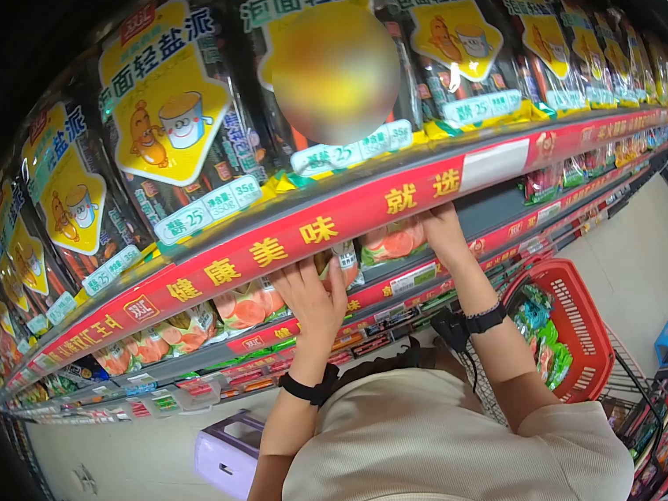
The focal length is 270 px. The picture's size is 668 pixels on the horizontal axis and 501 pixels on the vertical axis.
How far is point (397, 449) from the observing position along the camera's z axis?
0.19 metres

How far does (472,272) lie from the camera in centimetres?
33.0

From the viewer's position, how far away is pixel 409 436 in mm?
194

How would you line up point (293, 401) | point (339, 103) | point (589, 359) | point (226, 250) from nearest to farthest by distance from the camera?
point (339, 103) < point (226, 250) < point (293, 401) < point (589, 359)

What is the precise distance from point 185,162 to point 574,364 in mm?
1055

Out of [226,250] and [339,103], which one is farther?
[226,250]

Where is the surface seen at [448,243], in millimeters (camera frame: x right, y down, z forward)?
(150, -9, 336)

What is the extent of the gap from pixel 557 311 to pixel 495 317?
582mm

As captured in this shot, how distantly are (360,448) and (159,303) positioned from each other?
218 millimetres

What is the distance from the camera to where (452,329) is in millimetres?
352

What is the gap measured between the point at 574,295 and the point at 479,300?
52.3 centimetres

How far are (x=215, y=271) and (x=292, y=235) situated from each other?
67 mm

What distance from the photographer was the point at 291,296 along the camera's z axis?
1.139 ft

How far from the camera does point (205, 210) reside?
163 mm

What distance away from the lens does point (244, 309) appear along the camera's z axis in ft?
1.27

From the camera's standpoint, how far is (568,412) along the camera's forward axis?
0.528 ft

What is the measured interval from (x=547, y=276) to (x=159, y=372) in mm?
1022

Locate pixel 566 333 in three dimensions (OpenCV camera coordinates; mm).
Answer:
(740, 281, 608)

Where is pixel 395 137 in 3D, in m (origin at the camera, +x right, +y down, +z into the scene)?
(0.039, -0.076, 0.167)

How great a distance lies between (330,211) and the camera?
189mm

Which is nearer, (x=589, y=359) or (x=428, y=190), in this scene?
(x=428, y=190)

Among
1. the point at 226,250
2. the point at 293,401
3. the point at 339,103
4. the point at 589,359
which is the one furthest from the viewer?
the point at 589,359
